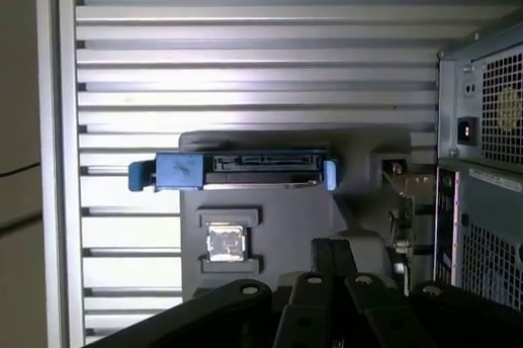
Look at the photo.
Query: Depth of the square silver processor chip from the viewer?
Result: ~36.4 centimeters
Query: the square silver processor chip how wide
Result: ~3.5 centimeters
